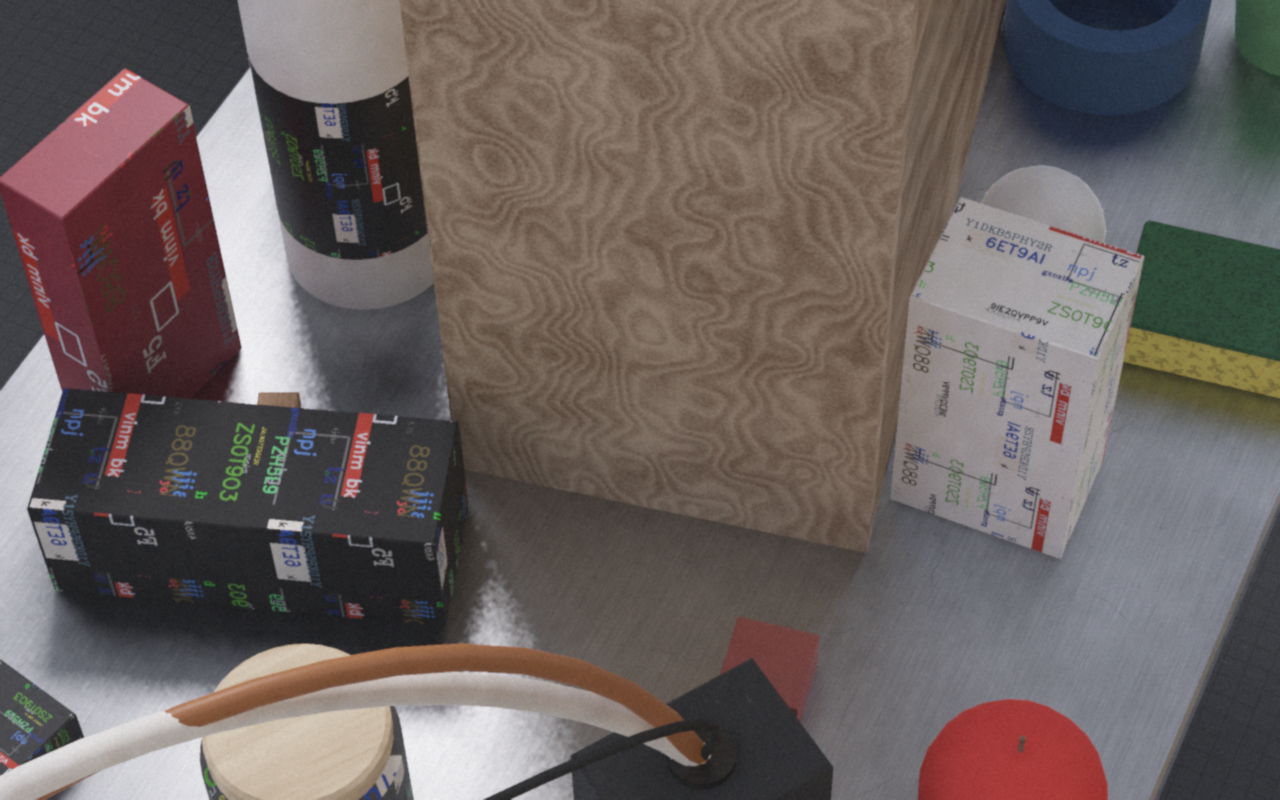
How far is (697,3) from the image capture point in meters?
1.062

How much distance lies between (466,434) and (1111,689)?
32.9 cm

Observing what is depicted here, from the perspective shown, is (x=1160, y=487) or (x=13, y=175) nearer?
(x=13, y=175)

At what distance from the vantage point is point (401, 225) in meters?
1.381

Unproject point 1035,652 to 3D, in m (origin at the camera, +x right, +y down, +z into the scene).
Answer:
(0.185, 0.118, 1.294)

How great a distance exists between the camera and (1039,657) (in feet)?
4.240

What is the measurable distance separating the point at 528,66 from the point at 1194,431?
433 mm

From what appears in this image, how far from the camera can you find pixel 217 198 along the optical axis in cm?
147.1

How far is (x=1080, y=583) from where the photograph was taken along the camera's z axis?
1.316 meters

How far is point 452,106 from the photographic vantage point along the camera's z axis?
1148 millimetres

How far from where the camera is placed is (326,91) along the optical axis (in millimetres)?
1293

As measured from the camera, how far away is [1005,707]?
1197 mm

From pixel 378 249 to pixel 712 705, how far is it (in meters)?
0.336

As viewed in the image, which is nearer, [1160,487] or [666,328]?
[666,328]

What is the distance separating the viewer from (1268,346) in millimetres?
1355

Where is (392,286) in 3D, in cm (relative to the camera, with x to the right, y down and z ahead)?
(-12.6, -5.8, 141.3)

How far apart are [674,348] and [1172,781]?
0.841 meters

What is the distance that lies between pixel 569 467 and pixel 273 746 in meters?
0.257

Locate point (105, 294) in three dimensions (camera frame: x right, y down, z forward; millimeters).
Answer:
(-247, -49, 1282)

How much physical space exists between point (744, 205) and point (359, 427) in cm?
24.4
